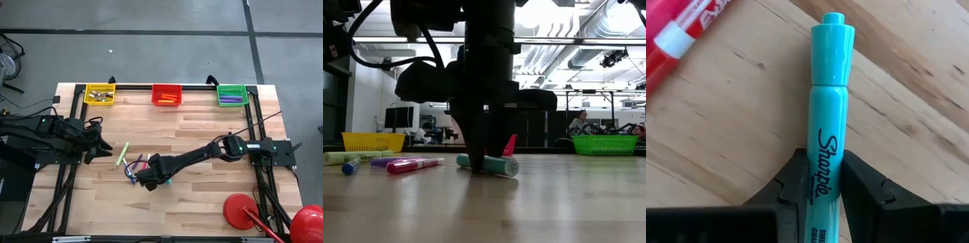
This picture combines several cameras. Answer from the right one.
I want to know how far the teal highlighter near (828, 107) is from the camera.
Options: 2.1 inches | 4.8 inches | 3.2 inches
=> 3.2 inches
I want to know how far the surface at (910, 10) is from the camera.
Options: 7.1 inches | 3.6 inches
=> 3.6 inches
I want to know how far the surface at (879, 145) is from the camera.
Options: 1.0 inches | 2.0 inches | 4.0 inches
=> 4.0 inches
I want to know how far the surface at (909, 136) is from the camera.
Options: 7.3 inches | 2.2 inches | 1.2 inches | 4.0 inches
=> 4.0 inches
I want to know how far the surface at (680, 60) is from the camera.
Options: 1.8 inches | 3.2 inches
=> 3.2 inches
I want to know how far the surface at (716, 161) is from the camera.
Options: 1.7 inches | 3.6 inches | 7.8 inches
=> 3.6 inches
